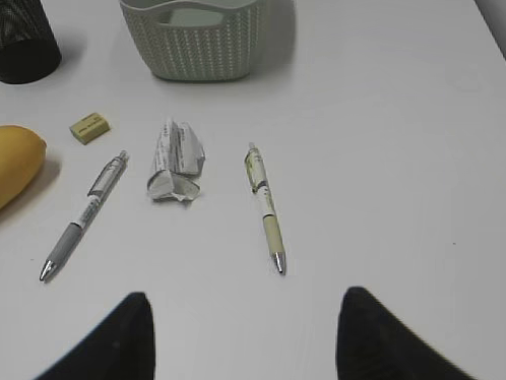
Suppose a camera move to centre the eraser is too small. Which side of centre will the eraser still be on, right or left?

left

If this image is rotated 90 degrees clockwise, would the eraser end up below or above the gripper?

above

